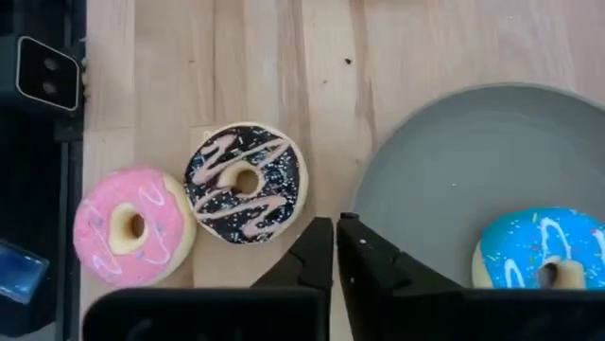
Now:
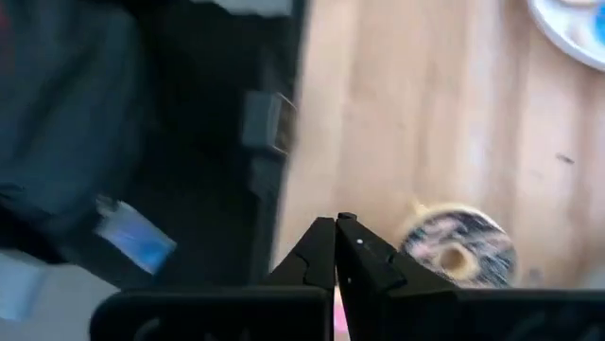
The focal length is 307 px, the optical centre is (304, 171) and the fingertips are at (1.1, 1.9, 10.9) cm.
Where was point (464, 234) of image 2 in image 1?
[241, 147]
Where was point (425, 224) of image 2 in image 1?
[203, 146]
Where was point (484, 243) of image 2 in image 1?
[261, 151]
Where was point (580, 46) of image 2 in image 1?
out of view
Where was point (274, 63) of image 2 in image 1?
[28, 9]
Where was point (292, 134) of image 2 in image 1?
[79, 91]
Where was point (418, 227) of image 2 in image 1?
[197, 152]
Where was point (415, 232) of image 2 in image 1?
[194, 157]
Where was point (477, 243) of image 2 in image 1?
[255, 154]
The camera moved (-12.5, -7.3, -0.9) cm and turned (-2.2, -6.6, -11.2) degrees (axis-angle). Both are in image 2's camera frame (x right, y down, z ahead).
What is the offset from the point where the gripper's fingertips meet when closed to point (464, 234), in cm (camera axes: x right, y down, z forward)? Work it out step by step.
In image 1: (241, 147)
Lens distortion: small
Corrected for the turn = (241, 147) rotated by (2.2, 6.6, 11.2) degrees = (284, 127)
Parallax in x = 284 - 464 = -180 px
Pixels from centre = 284 - 304 = -20 px
Depth = (focal length · move right - pixels from centre · move ahead) / parallax = (307 · (-12.5) - (-20) · (-0.9)) / (-180) = (-3837.5 - 18) / (-180) = -3855.5 / (-180) = 21.4 cm
Right of the camera = (x - centre x) · depth / focal length = (464 - 304) · 21.4 / 307 = 11.2 cm
Down from the camera = (y - centre y) · depth / focal length = (234 - 171) · 21.4 / 307 = 4.4 cm
Offset = (right, down, depth) - fingertips = (11.2, 4.4, 21.4) - (1.1, 1.9, 10.9) = (10.1, 2.5, 10.5) cm
Would the fingertips close on that exact spot? no
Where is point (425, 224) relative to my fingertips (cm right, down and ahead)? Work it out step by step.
In image 1: (203, 146)
Lens distortion: small
Corrected for the turn = (203, 146) rotated by (2.2, 6.6, 11.2) degrees = (248, 120)
Parallax in x = 248 - 425 = -177 px
Pixels from centre = 248 - 304 = -56 px
Depth = (focal length · move right - pixels from centre · move ahead) / parallax = (307 · (-12.5) - (-56) · (-0.9)) / (-177) = (-3837.5 - 50.4) / (-177) = -3887.9 / (-177) = 22.0 cm
Right of the camera = (x - centre x) · depth / focal length = (425 - 304) · 22.0 / 307 = 8.7 cm
Down from the camera = (y - centre y) · depth / focal length = (224 - 171) · 22.0 / 307 = 3.8 cm
Offset = (right, down, depth) - fingertips = (8.7, 3.8, 22.0) - (1.1, 1.9, 10.9) = (7.6, 1.9, 11.1) cm
Would the fingertips close on that exact spot? no
